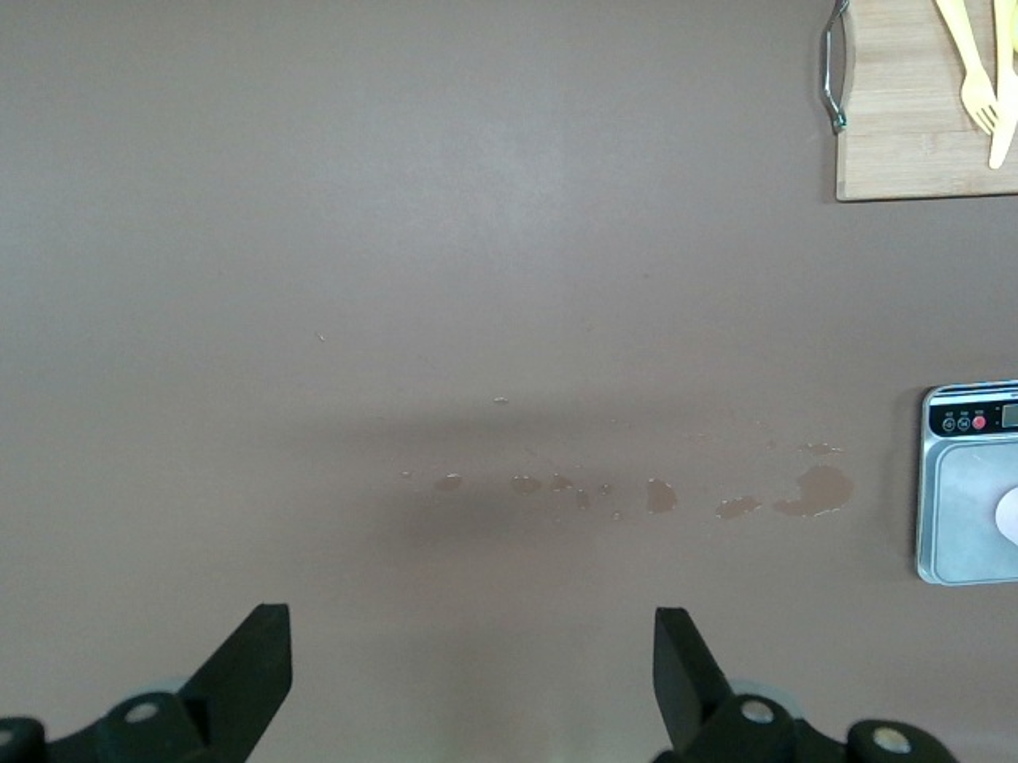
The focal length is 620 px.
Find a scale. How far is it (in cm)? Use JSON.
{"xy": [961, 518], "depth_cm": 58.6}
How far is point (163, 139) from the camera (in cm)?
54.2
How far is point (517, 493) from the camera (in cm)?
60.8
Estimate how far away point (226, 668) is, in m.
0.120
